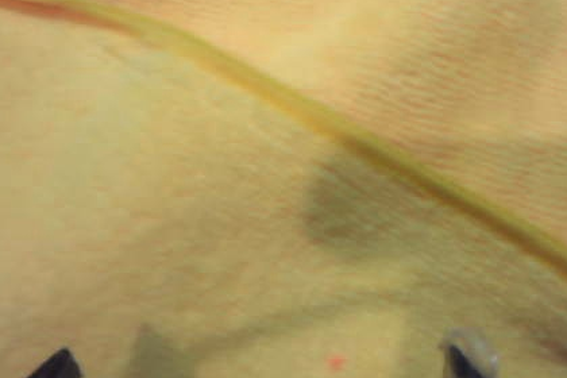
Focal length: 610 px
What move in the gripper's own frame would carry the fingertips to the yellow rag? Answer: 5 mm to the right / 18 mm up / 44 mm forward
